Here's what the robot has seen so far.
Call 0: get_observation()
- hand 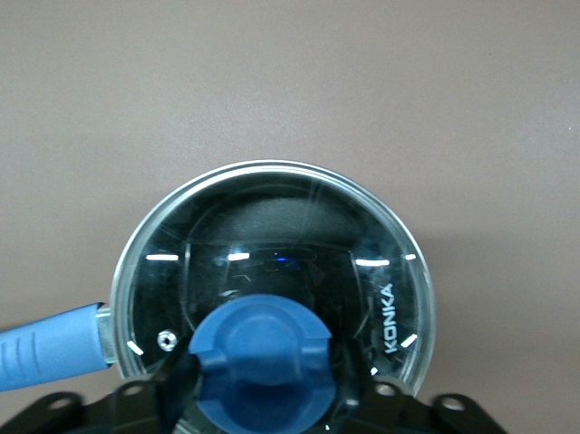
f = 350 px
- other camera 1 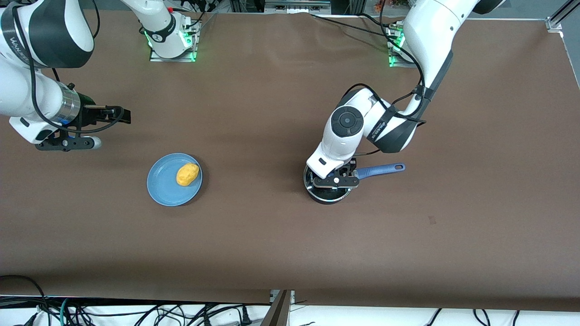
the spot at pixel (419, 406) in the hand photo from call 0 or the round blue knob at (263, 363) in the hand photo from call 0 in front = the spot at pixel (419, 406) in the hand photo from call 0
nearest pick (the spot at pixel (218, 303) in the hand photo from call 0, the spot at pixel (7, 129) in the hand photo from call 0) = the spot at pixel (218, 303) in the hand photo from call 0
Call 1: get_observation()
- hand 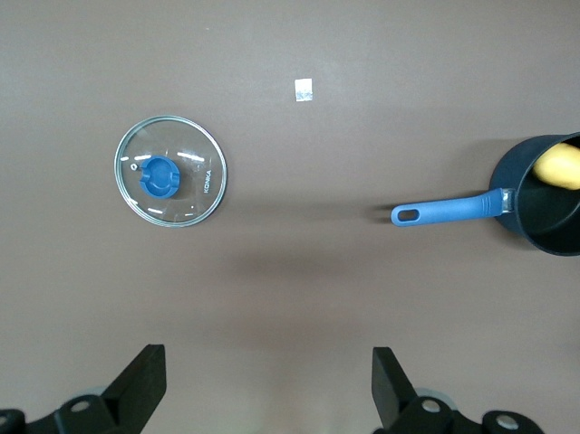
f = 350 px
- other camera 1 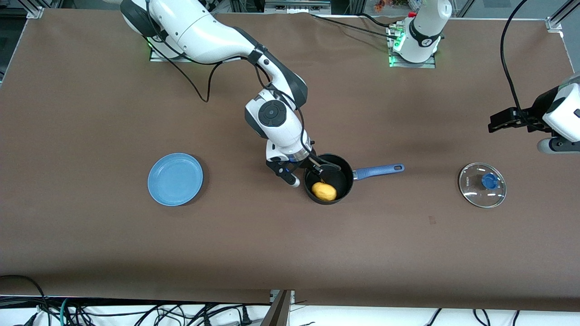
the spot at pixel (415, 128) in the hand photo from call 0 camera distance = 0.264 meters
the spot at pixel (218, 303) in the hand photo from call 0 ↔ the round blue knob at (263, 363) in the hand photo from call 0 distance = 0.062 meters
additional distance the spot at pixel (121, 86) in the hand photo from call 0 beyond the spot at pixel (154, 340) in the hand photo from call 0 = 0.061 meters
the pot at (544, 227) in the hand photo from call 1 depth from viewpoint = 0.556 meters
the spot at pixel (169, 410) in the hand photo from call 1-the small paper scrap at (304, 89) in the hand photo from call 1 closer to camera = the small paper scrap at (304, 89) in the hand photo from call 1
